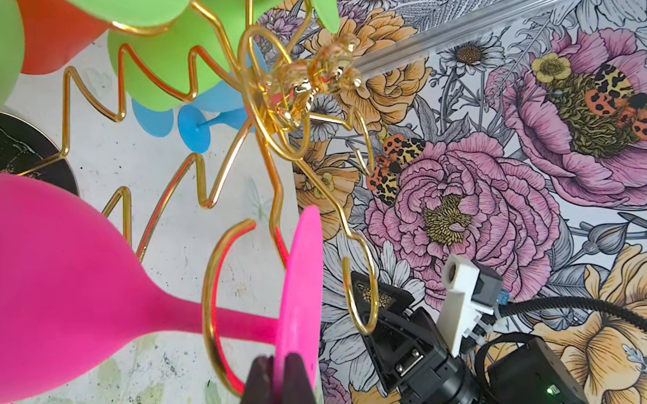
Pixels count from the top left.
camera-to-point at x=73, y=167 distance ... 38 cm
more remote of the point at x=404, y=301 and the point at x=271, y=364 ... The point at x=404, y=301
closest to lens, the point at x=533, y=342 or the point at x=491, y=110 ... The point at x=533, y=342
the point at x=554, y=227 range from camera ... 77 cm
